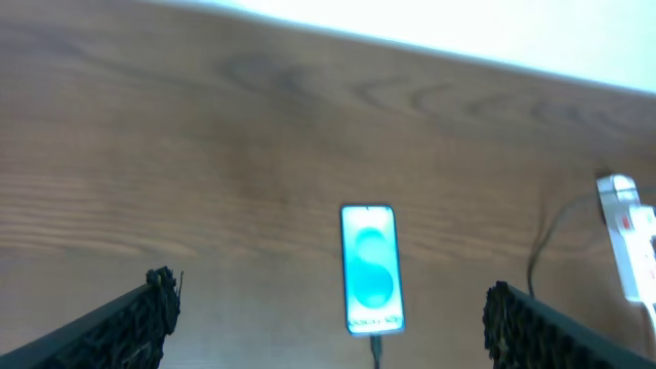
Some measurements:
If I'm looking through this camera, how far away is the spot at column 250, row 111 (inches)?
17.7 in.
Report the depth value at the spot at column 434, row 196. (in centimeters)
48.8 cm.
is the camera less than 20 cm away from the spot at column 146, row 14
No.
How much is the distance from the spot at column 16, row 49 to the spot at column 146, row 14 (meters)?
0.151 m.
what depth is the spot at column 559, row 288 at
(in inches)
19.8 in.
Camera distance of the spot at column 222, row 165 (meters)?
0.419 m.
